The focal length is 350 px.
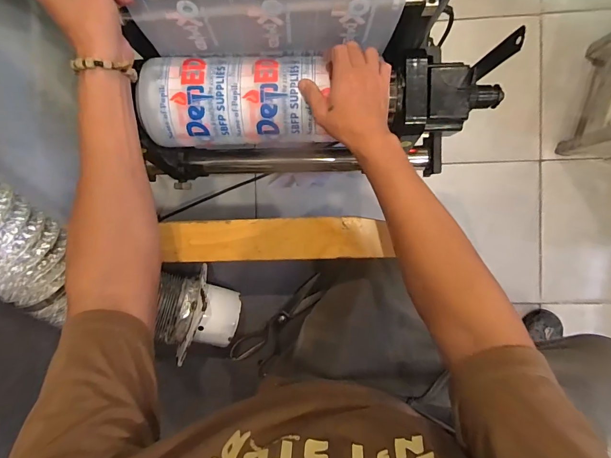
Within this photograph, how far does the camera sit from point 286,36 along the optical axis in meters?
0.47

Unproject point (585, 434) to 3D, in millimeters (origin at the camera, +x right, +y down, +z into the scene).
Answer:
(206, 152, 268)

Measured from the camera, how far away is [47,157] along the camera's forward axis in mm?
676

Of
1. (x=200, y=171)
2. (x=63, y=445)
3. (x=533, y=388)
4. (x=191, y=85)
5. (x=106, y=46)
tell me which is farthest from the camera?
(x=200, y=171)

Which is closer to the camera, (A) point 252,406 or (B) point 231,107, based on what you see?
(A) point 252,406

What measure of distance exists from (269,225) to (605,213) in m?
1.12

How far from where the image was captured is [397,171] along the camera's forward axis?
1.266ft

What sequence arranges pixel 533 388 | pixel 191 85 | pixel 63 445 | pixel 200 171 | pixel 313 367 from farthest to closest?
pixel 200 171 > pixel 313 367 > pixel 191 85 > pixel 533 388 > pixel 63 445

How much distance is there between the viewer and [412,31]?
22.71 inches

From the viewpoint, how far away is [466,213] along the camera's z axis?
1.09 meters

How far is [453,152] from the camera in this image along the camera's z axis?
1076 mm

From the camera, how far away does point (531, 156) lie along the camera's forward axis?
3.220ft

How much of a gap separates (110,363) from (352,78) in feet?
1.29

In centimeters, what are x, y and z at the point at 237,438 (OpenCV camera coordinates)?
(-6.3, 19.2, 31.6)

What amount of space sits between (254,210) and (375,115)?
0.65 meters

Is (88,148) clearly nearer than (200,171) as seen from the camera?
Yes

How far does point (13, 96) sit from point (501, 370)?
88.4 cm

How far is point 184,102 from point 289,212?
57.0 cm

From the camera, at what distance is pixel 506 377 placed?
0.29 metres

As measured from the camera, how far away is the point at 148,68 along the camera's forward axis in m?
0.48

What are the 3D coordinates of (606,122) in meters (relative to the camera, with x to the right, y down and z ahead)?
(0.694, -0.247, 0.842)

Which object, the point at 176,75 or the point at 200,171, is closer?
the point at 176,75

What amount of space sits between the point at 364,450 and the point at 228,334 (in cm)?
28.9
